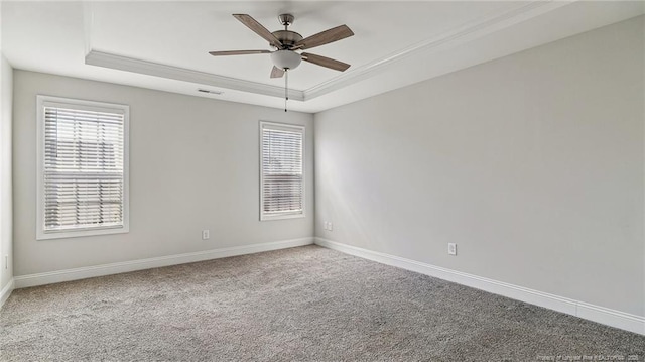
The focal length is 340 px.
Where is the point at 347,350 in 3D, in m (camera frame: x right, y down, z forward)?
(0.17, 1.18, 2.36)

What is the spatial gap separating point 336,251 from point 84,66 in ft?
13.4

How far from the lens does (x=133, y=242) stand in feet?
14.4

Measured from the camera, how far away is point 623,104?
2.68m

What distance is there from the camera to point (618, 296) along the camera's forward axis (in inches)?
107

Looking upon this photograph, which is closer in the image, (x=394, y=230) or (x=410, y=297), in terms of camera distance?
(x=410, y=297)

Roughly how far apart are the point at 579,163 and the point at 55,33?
182 inches

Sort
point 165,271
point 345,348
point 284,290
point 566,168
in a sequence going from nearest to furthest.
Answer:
point 345,348, point 566,168, point 284,290, point 165,271

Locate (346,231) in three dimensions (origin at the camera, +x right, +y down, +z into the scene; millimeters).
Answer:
(380, 809, 5438)

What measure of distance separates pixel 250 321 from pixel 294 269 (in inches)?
62.3

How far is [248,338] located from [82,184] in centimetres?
302

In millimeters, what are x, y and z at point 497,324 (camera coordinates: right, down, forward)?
(1430, 1171, 2770)

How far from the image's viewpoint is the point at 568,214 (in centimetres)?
298

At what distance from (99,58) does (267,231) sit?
3238mm

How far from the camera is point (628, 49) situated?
2.64 metres

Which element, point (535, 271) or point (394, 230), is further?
point (394, 230)

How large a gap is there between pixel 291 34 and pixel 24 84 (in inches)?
124

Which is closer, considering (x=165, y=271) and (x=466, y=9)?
(x=466, y=9)

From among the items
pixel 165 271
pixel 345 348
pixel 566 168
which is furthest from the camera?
pixel 165 271

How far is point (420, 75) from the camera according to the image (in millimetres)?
3969

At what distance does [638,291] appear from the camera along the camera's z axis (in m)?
2.61

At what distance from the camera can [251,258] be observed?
500cm

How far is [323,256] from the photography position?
5.12 metres
